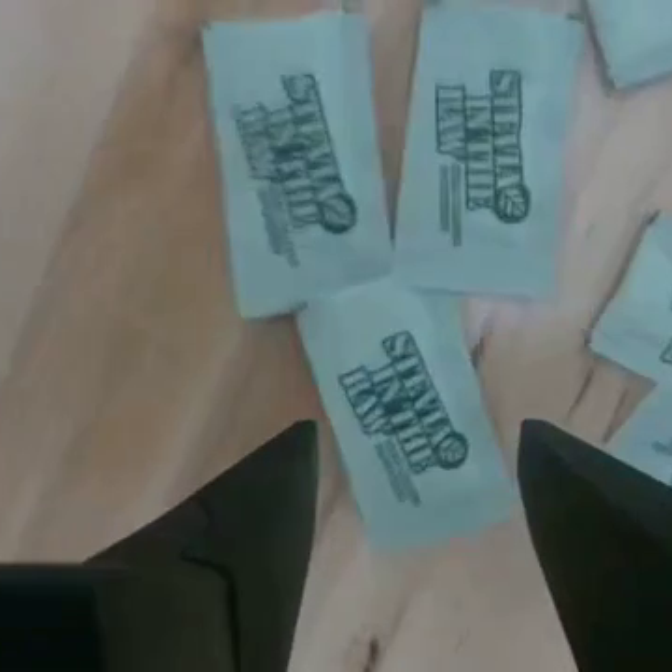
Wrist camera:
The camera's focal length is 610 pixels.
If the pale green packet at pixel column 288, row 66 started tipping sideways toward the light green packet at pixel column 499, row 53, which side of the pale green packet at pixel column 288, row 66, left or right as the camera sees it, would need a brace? right
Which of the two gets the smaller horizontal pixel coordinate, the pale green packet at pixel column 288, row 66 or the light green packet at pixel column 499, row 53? the pale green packet
